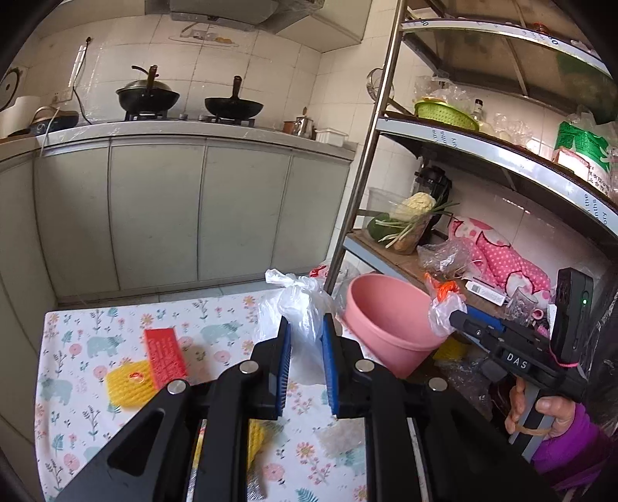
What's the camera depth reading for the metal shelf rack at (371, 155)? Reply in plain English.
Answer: I'd say 65.9 cm.
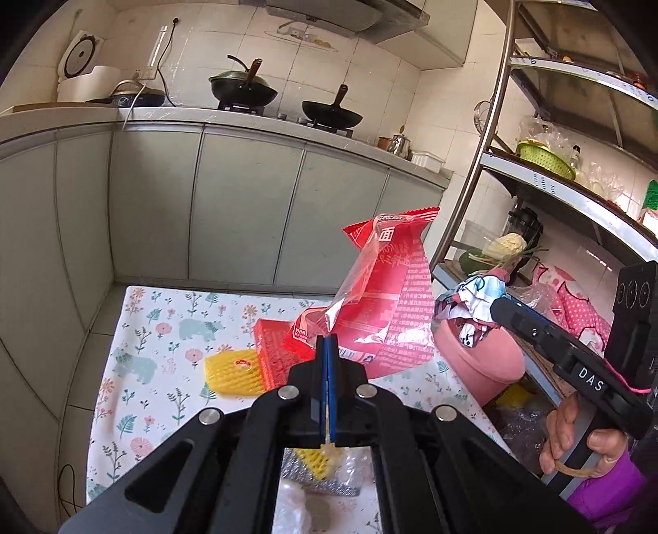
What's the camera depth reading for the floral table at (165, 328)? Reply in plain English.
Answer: I'd say 28.6 cm.
